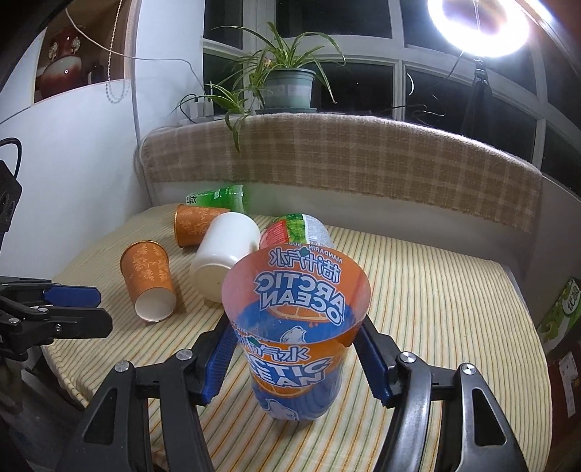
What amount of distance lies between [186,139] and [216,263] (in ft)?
1.22

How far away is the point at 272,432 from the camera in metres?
0.12

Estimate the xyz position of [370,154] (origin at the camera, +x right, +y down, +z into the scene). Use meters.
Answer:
(0.128, -0.134, 0.333)

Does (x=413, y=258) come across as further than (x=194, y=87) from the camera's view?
No

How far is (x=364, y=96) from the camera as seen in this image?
90.1cm

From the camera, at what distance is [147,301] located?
194 millimetres

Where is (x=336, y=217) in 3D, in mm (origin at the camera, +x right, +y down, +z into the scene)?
(84, -34, 412)

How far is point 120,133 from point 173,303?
0.52m

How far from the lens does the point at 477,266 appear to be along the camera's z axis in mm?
281

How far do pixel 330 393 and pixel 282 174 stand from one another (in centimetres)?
36.8

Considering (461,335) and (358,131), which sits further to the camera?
(358,131)

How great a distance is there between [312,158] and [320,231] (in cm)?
19.0

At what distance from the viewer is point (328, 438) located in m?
0.12

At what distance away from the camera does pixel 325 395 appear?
0.325ft

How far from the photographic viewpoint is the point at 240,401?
14.6 cm

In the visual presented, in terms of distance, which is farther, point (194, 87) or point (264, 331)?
point (194, 87)

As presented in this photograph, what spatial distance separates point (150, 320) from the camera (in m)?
0.21

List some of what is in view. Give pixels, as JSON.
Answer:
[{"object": "clear plastic cup", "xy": [296, 338]}]
